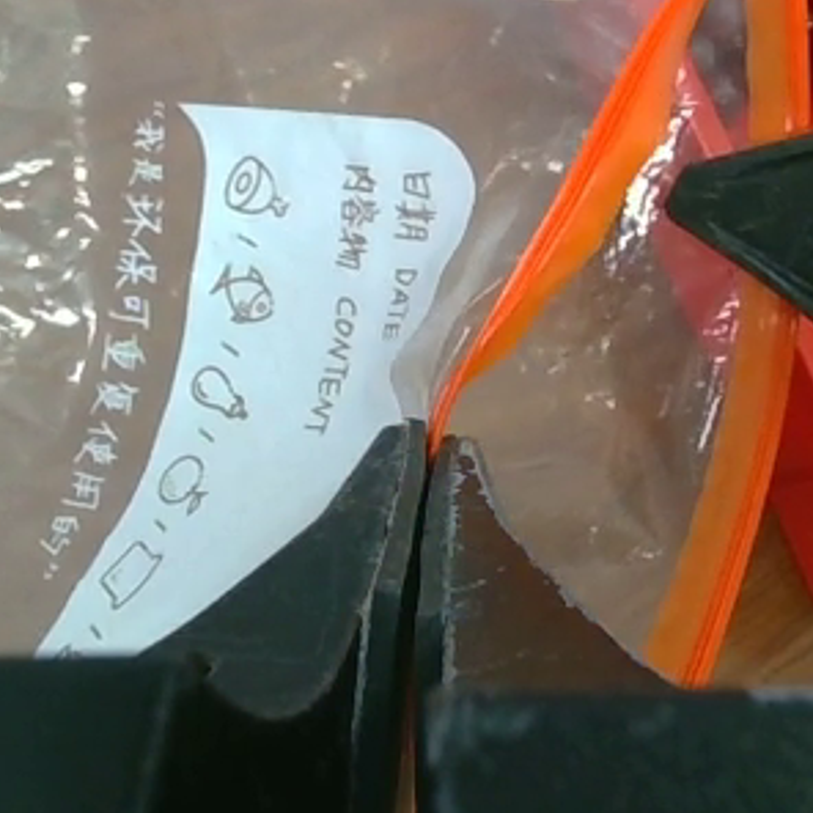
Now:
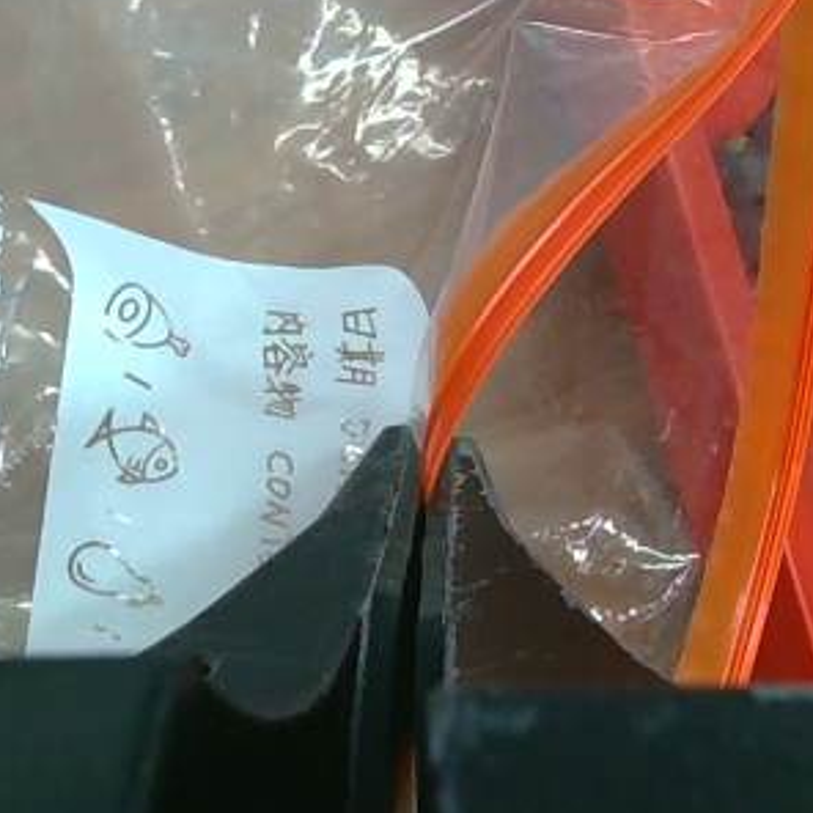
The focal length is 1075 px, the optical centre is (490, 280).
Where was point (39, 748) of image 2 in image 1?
on the gripper
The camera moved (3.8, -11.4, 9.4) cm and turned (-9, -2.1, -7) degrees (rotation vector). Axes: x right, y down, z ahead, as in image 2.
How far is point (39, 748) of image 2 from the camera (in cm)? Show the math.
Same point in image 1: it moves with the camera, so can't triangulate
Depth by eye ≈ 3.2 cm
